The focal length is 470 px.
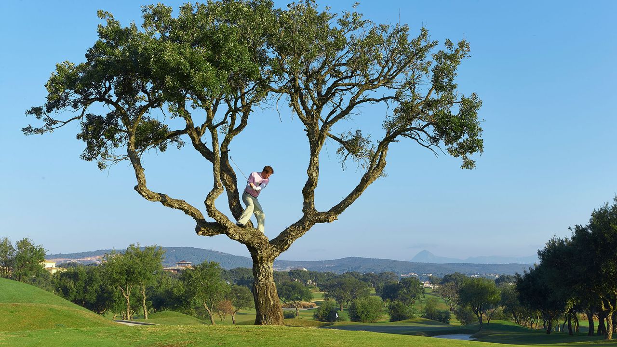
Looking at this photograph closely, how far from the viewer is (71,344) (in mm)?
14180

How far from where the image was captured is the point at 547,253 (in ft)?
160

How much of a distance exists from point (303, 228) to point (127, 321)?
38.3 meters

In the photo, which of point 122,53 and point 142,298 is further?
point 142,298

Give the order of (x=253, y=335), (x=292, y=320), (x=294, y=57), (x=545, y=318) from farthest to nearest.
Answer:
1. (x=545, y=318)
2. (x=292, y=320)
3. (x=294, y=57)
4. (x=253, y=335)

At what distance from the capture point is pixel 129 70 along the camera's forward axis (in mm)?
18125

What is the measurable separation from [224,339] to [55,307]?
83.9ft

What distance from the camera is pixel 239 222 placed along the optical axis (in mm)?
18688

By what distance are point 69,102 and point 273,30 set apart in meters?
8.91

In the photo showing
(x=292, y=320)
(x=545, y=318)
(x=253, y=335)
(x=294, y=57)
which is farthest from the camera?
(x=545, y=318)

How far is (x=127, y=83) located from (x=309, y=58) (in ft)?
24.4

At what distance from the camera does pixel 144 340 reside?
15391 millimetres

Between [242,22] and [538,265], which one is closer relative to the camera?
[242,22]

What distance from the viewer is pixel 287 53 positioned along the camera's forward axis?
63.5 feet

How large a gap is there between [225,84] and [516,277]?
5754 centimetres

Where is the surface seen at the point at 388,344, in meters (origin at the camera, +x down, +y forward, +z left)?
(5.80, 16.03, -2.71)

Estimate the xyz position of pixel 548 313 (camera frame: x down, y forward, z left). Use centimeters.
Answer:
(1830, 6197, -3151)

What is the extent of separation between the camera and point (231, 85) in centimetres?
1864

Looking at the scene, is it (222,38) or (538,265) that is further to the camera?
(538,265)

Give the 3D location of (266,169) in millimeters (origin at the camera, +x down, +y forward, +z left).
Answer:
(-159, 18375, 1621)

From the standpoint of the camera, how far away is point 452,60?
2017 centimetres

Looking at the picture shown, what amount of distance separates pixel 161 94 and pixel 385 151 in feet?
31.0

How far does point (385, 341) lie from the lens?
16.6 m
